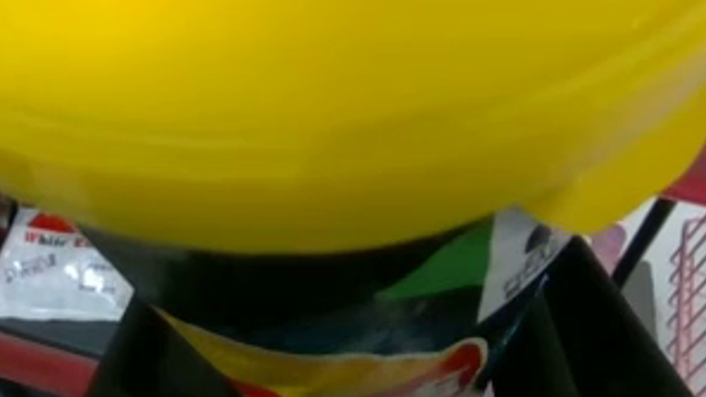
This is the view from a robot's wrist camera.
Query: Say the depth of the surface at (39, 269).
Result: Roughly 65.7 centimetres from the viewpoint.
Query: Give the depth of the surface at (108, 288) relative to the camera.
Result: Close to 65.6 centimetres.
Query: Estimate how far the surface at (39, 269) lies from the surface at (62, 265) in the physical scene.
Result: Around 2.1 centimetres, point to point.
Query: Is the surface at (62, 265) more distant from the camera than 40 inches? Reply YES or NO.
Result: NO
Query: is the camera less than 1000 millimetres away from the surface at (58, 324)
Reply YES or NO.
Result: YES
